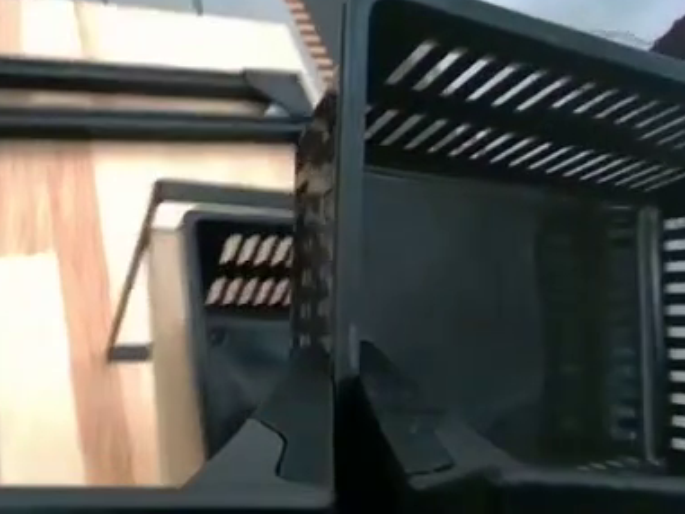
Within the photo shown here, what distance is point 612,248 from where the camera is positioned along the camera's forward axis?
0.242 metres

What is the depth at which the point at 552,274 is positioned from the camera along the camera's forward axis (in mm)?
227

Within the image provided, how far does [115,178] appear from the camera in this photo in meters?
0.445

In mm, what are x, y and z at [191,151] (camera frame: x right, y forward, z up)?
(-132, 496, 91)

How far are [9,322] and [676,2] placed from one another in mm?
3878

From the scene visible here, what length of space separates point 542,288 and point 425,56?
0.111m

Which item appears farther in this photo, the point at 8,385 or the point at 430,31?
the point at 8,385

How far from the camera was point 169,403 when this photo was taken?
8.46 inches

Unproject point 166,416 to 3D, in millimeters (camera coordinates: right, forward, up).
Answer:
(-67, 213, -60)

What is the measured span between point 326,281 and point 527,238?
13.7 cm

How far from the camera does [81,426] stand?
33.0 cm

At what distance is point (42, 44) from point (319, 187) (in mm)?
483

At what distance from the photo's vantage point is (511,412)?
208 mm

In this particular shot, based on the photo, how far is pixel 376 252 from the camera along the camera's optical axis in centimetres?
18.8

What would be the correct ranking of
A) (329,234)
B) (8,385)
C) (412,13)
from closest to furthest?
(329,234)
(412,13)
(8,385)

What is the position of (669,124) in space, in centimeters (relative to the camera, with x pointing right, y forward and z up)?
(9.7, 19.0, 4.0)

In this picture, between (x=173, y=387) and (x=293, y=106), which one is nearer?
(x=173, y=387)

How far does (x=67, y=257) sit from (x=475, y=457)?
0.383 meters

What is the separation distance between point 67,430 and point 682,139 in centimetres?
32.8

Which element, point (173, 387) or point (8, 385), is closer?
point (173, 387)

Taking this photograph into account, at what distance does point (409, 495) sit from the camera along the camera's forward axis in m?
0.062

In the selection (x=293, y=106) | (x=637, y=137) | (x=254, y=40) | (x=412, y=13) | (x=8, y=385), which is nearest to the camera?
(x=412, y=13)

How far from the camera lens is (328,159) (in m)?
0.113
